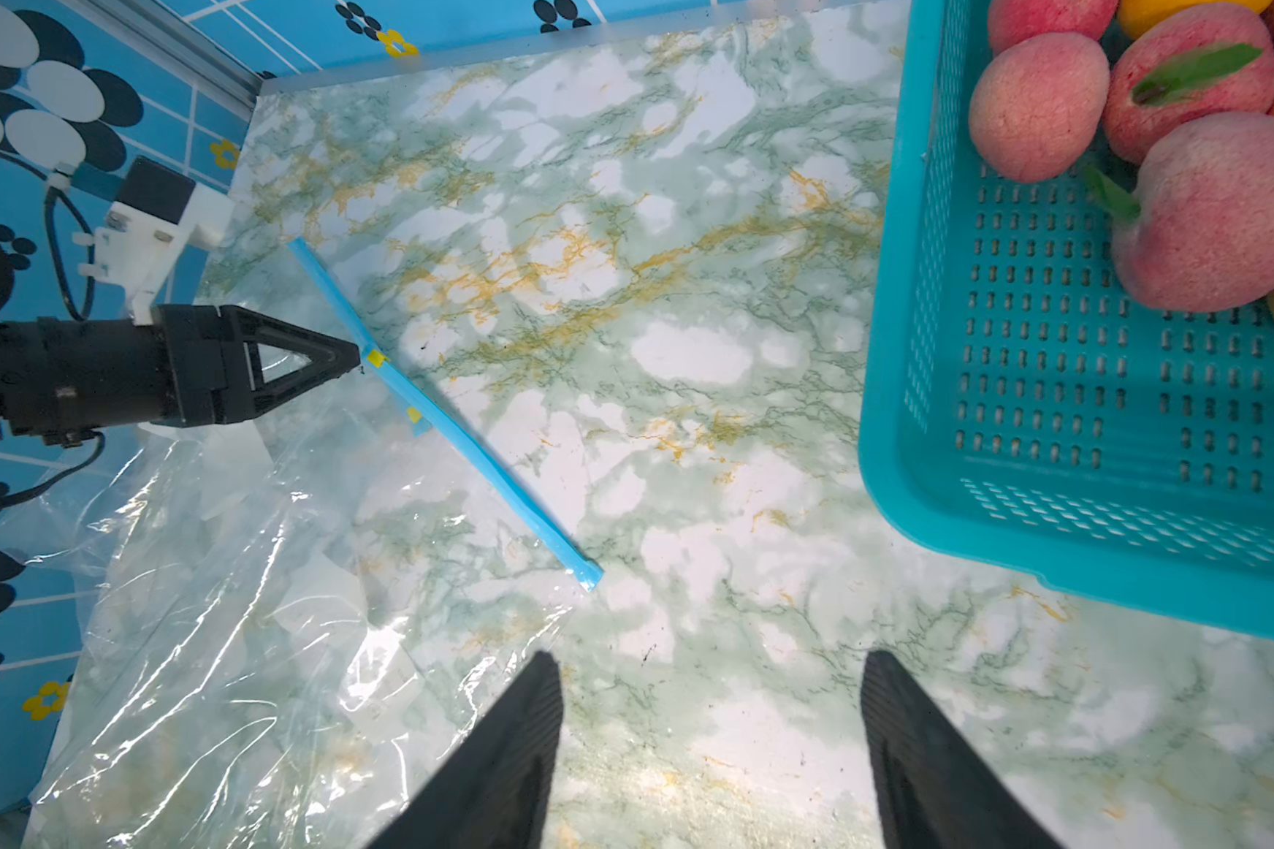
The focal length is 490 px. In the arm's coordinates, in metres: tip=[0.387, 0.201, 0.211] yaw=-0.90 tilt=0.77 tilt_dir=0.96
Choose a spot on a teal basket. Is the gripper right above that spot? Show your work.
Teal basket: at (1031, 427)
Spot straight below the gripper: (792, 591)
Gap right in the picture ≈ 0.130 m
Gap up in the picture ≈ 0.082 m
Picture right, in the arm's axes = (cos(yaw), sin(yaw)) = (cos(-0.90), sin(-0.90)) = (0.622, -0.783)
Picture up, in the arm's axes = (-sin(yaw), cos(yaw)) = (0.783, 0.622)
Move = gap right * picture right + gap up * picture up = 0.130 * (0.622, -0.783) + 0.082 * (0.783, 0.622) = (0.145, -0.051) m
New position = tip + move = (0.387, 0.201) + (0.145, -0.051) = (0.532, 0.150) m
Length of the move = sqrt(0.145^2 + (-0.051)^2) = 0.154 m
Lined up (within 0.02 m)? 0.154 >= 0.02, so no
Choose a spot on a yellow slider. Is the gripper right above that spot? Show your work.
Yellow slider: at (376, 358)
Spot straight below the gripper: (792, 591)
Gap right in the picture ≈ -0.323 m
Gap up in the picture ≈ 0.156 m
Picture right, in the arm's axes = (cos(yaw), sin(yaw)) = (cos(-0.90), sin(-0.90)) = (0.622, -0.783)
Picture up, in the arm's axes = (-sin(yaw), cos(yaw)) = (0.783, 0.622)
Move = gap right * picture right + gap up * picture up = -0.323 * (0.622, -0.783) + 0.156 * (0.783, 0.622) = (-0.079, 0.350) m
New position = tip + move = (0.387, 0.201) + (-0.079, 0.350) = (0.308, 0.551) m
Length of the move = sqrt((-0.079)^2 + 0.350^2) = 0.359 m
Lined up (within 0.02 m)? 0.359 >= 0.02, so no
